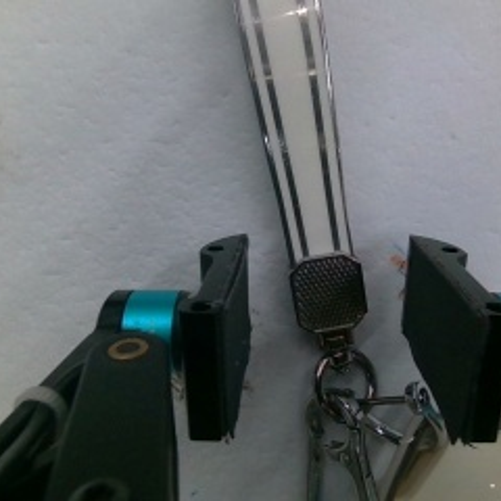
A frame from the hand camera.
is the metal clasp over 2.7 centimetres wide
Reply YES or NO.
NO

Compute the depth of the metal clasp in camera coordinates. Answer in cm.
10.3 centimetres

